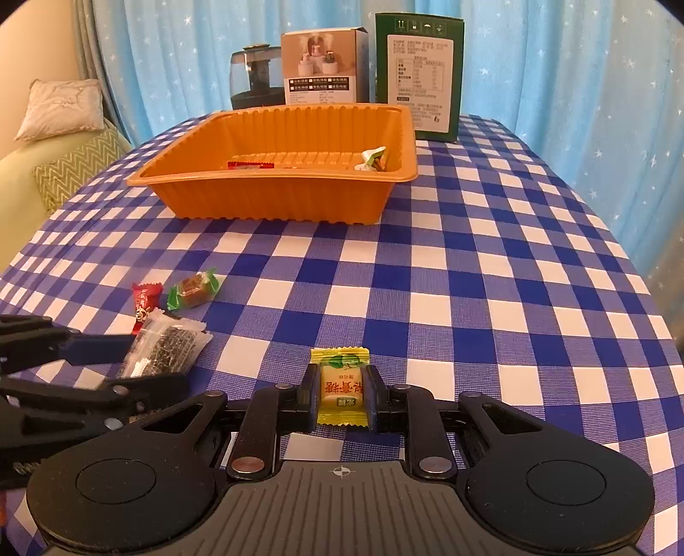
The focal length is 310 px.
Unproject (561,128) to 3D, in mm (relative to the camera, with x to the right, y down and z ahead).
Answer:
(532, -403, 558)

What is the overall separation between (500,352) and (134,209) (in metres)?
0.427

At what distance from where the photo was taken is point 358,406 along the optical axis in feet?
0.442

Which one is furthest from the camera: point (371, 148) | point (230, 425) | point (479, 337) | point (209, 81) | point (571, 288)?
point (209, 81)

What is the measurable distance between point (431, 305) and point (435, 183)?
190 mm

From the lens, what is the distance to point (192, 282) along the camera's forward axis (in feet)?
0.713

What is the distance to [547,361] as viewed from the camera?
0.172 metres

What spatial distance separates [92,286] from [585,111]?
95.0 cm

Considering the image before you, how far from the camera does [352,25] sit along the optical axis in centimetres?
63.2

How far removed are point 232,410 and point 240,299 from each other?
0.492 feet

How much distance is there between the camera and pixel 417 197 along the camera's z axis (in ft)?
1.031

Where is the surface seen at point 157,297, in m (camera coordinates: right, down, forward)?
(-0.134, 0.000, 0.208)

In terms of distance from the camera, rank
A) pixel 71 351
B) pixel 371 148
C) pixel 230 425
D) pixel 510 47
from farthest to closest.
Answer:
pixel 510 47
pixel 371 148
pixel 71 351
pixel 230 425

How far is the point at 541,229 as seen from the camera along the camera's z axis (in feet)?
0.906

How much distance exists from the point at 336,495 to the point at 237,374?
0.475ft

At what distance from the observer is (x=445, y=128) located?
0.423 meters

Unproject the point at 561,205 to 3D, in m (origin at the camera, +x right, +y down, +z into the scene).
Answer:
(0.267, -0.111, 0.310)

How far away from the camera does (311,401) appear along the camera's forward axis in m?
0.095

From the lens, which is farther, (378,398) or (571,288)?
(571,288)

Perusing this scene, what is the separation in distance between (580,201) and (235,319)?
16.63 inches

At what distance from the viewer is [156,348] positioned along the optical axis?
16.7 cm

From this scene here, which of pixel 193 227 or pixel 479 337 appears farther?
pixel 193 227

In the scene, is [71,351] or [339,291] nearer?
[71,351]
